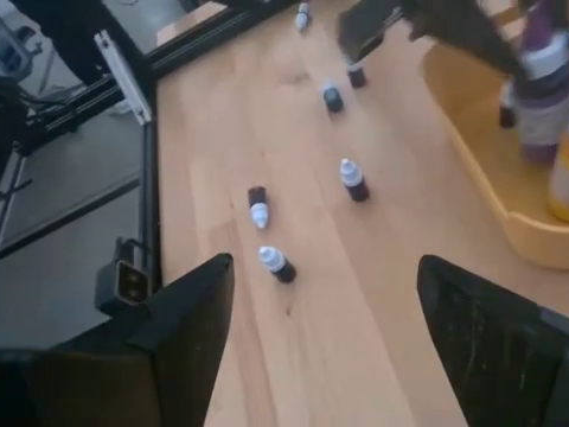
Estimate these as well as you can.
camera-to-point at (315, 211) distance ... 14.7 inches.
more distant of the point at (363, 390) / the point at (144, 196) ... The point at (144, 196).
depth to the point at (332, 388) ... 11.0 inches.
